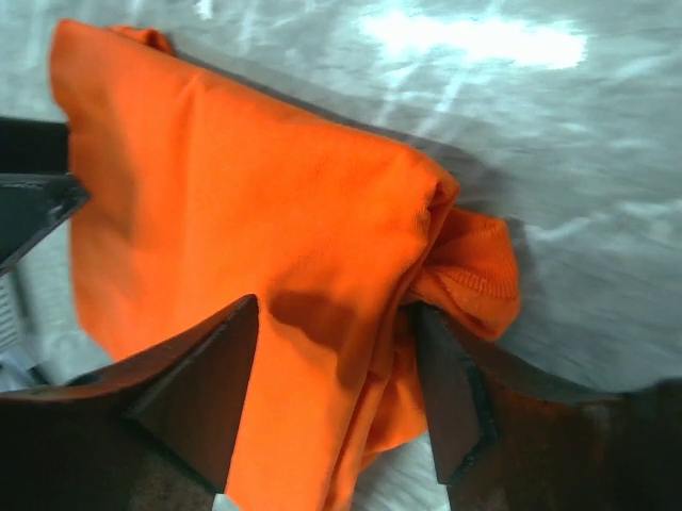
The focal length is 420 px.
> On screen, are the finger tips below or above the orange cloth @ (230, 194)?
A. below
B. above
A.
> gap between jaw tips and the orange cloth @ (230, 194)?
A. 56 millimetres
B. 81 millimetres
A.
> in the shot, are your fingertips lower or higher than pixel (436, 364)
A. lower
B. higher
B.
